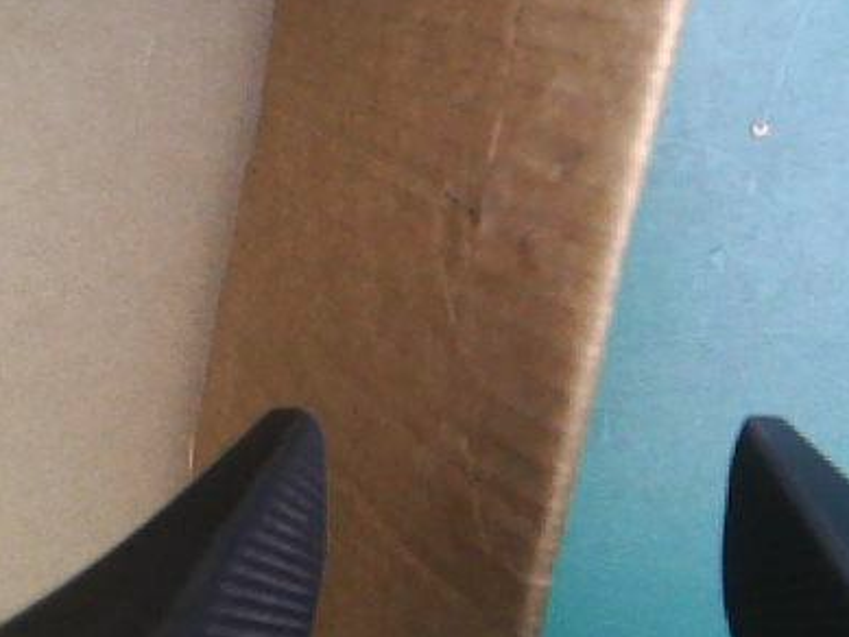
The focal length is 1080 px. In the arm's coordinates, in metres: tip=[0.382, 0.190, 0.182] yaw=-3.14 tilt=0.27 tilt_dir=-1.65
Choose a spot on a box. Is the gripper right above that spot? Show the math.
Box: pixel (147, 201)
Where the gripper would land: (527, 489)
Offset right in the picture: about -0.072 m
Offset up in the picture: about 0.023 m
Picture right, in the arm's axes = (cos(yaw), sin(yaw)) = (cos(-3.14), sin(-3.14)) = (-1.000, -0.002)
Picture up, in the arm's axes = (-sin(yaw), cos(yaw)) = (0.002, -1.000)
Move = offset right * picture right + offset up * picture up = -0.072 * (-1.000, -0.002) + 0.023 * (0.002, -1.000) = (0.072, -0.023) m
Goal = tip + move = (0.382, 0.190) + (0.072, -0.023) = (0.454, 0.167) m
Distance to move = sqrt(0.072^2 + (-0.023)^2) = 0.076 m
Lined up (within 0.02 m)? 0.076 >= 0.02, so no
